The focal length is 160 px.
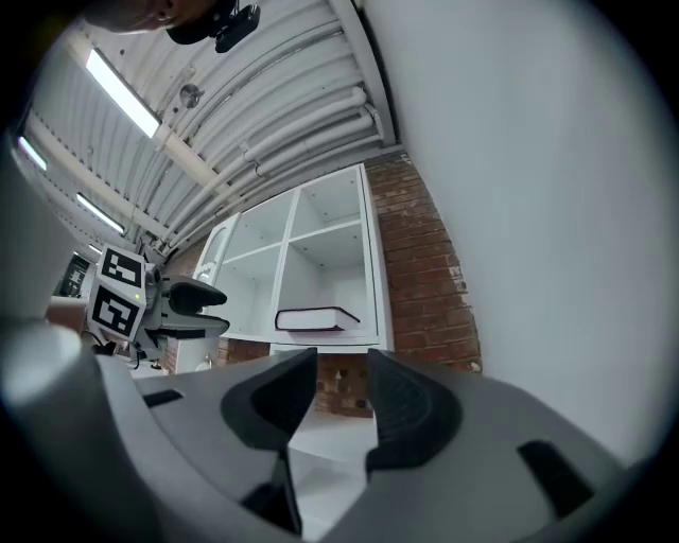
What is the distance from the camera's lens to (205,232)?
1.893 meters

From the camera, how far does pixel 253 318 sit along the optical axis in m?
0.768

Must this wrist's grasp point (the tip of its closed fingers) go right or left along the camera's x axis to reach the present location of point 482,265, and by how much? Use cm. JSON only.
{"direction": "right", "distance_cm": 44.4}

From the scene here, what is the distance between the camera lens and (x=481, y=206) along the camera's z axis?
36.1 cm

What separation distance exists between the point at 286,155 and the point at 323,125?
35.3 centimetres

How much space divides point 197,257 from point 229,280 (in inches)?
66.97

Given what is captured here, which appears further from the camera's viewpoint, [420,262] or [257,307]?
[257,307]

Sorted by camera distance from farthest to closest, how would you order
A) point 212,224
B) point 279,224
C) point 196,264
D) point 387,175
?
point 212,224 → point 196,264 → point 387,175 → point 279,224

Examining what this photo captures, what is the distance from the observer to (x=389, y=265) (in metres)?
0.696

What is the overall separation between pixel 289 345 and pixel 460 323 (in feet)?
1.889

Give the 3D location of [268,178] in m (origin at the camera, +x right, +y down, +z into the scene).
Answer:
(-0.680, -0.838, 1.287)

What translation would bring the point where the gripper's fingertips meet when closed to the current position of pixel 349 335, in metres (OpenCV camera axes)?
(0.021, 0.088, 0.222)

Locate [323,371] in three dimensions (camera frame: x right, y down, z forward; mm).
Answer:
(-83, 425, 601)

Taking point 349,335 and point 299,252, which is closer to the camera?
point 349,335

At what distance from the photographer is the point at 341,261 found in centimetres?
64.9

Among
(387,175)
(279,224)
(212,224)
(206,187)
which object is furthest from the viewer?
(212,224)

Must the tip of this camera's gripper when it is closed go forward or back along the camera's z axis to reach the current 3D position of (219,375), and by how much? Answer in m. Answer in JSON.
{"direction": "back", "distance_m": 0.059}

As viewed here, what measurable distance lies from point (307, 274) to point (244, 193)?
1378mm

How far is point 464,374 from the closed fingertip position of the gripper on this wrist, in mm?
81

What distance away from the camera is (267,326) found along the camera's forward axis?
0.719m

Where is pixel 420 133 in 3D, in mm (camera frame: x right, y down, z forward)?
(399, -705, 631)

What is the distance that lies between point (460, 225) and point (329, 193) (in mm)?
569

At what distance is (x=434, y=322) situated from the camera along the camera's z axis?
0.532 metres

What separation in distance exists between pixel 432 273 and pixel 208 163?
2.420 meters

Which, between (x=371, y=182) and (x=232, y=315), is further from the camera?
(x=371, y=182)

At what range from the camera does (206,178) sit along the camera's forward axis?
1.338 metres

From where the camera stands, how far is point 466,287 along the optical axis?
1.748ft
